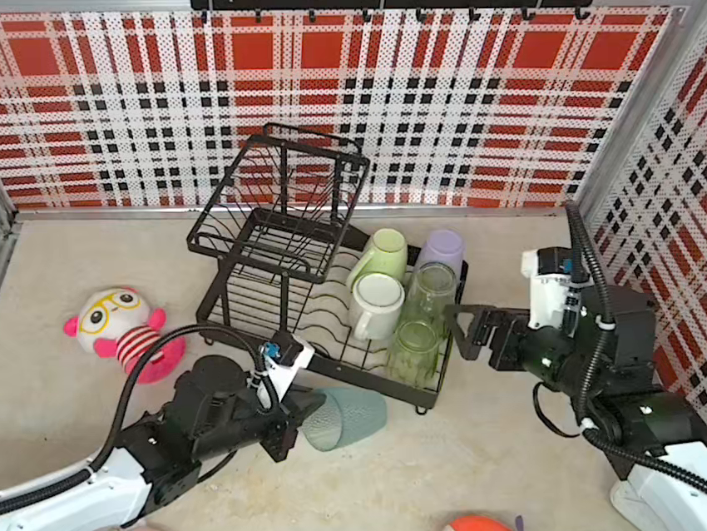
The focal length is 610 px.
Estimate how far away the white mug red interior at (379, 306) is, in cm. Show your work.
Edge pixels: (379, 273), (379, 338)
Physical size ≈ 10.6 cm
Size in the image = 338 − 273 = 65 px
Distance from the camera = focal length × physical size / size in the image = 610 × 10.6 / 65 = 99.5 cm
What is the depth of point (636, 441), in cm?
52.1
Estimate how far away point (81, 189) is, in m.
1.246
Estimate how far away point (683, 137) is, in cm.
98.1
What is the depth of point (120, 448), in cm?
59.7
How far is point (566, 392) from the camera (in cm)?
63.4
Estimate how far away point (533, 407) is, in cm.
68.9
